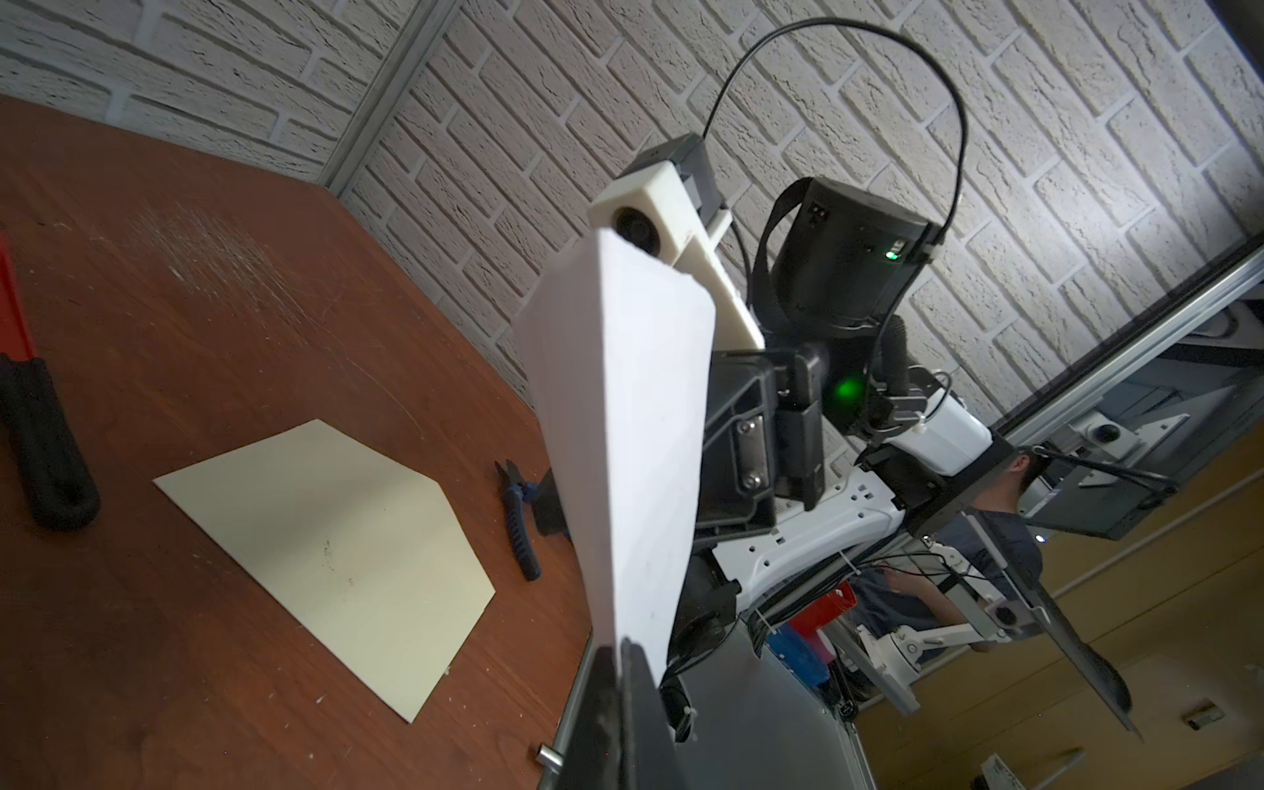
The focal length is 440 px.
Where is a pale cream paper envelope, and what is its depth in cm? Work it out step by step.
Pixel: (340, 528)
Endpoints: (254, 444), (462, 642)
Size in the image = √((462 - 254)² + (642 - 444)²) = 287 px
Physical size ≈ 22.0 cm
Distance from the camera = focal length · physical size / size in the image = 440 · 22.0 / 287 = 33.7 cm
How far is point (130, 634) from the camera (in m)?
0.230
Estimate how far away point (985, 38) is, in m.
0.559
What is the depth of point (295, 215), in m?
0.599
